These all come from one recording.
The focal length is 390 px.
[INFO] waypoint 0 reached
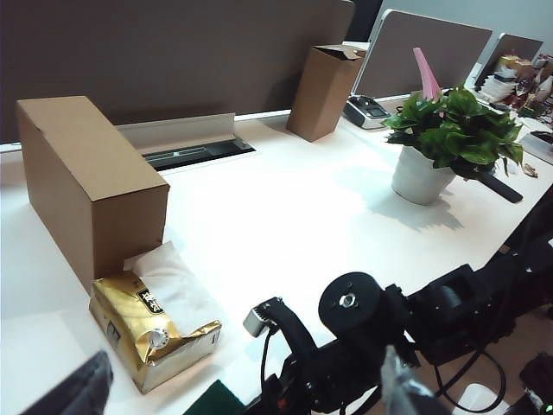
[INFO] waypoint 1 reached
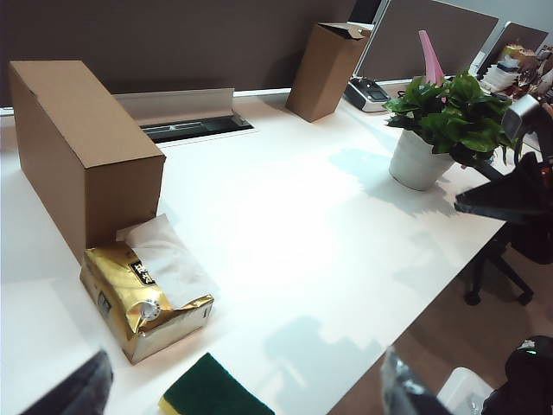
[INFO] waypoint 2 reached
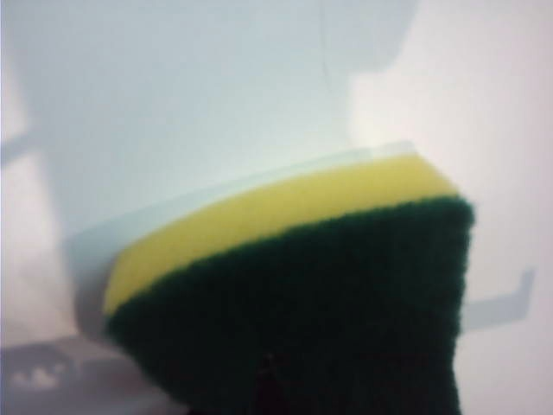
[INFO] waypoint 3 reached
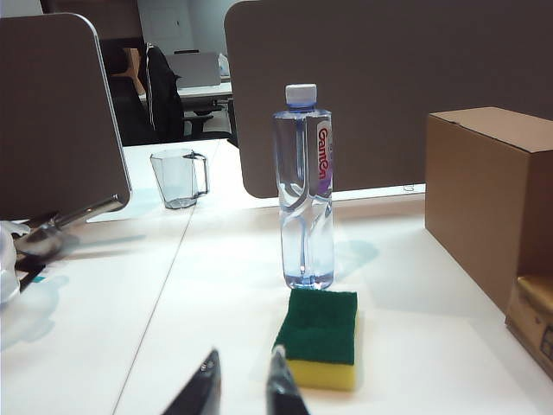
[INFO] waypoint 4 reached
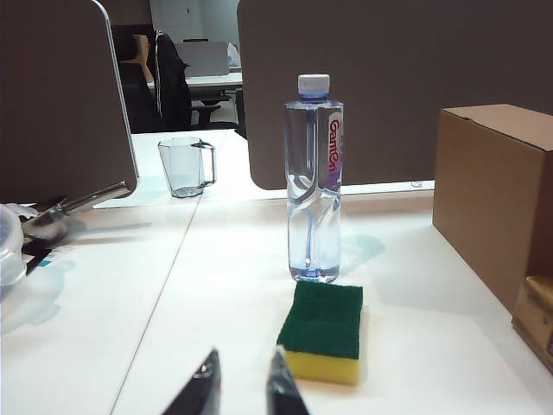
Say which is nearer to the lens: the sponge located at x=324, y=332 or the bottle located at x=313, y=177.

the sponge

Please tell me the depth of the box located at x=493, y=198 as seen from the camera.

around 415 mm

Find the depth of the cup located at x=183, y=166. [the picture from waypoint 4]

around 731 mm

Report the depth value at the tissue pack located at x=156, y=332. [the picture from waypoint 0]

around 436 mm

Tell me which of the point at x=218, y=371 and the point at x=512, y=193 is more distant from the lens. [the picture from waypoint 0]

the point at x=512, y=193

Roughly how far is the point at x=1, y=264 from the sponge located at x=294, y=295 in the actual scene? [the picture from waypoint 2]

around 63 mm

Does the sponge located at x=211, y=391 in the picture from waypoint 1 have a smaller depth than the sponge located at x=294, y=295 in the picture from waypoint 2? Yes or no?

no

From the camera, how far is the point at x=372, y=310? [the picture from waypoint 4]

around 414 mm

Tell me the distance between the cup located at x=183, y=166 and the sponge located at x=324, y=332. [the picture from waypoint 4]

around 483 mm

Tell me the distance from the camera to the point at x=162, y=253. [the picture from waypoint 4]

around 555 mm

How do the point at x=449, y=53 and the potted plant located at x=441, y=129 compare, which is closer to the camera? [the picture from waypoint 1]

the potted plant located at x=441, y=129

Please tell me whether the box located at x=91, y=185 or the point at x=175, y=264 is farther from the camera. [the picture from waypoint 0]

the point at x=175, y=264

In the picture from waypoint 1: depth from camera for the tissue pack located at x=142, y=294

around 439 mm

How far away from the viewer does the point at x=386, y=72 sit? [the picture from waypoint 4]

around 644 mm

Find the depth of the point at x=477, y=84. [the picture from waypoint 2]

around 103 mm

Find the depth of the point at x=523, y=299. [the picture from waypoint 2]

around 126 mm

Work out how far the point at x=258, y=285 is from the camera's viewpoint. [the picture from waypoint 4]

around 468 mm

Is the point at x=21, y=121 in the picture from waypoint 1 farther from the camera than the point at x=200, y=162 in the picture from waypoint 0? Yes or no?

no

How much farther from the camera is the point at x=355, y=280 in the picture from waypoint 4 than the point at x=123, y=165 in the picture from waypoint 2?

382 mm

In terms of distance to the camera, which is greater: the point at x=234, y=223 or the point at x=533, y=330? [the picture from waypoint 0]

the point at x=533, y=330

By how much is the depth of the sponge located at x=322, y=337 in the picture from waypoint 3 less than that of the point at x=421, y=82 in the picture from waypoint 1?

624 mm

